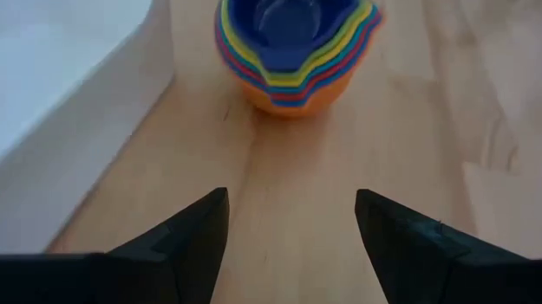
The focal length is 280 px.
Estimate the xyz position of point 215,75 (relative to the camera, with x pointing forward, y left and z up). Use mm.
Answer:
(203, 40, 55)

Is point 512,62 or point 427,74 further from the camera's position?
point 512,62

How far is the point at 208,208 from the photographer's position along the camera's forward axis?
84mm

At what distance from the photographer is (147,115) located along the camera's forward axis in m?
0.174

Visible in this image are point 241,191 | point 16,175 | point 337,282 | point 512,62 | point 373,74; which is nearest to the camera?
point 16,175

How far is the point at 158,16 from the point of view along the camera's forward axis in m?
0.153

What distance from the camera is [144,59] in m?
0.154

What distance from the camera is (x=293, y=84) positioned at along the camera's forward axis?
0.473ft

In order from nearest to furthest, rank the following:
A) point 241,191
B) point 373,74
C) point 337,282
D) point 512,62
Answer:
point 337,282
point 241,191
point 373,74
point 512,62

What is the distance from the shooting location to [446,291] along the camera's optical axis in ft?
0.199

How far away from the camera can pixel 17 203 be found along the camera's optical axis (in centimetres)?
10.2

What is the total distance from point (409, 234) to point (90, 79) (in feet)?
0.440

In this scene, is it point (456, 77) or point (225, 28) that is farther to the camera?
point (456, 77)

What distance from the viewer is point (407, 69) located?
24.0 cm

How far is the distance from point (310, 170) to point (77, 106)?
120 mm

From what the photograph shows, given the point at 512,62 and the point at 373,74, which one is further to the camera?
the point at 512,62

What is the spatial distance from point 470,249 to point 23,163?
14.0 cm

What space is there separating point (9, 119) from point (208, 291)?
0.160 meters

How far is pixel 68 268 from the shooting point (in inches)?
1.37

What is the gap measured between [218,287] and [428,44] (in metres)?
0.280

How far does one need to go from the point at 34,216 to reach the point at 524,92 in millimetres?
354

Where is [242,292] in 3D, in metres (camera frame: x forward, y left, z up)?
(0.125, 0.013, -0.063)

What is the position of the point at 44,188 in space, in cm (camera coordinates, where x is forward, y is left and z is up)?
(11.3, 9.2, -1.5)
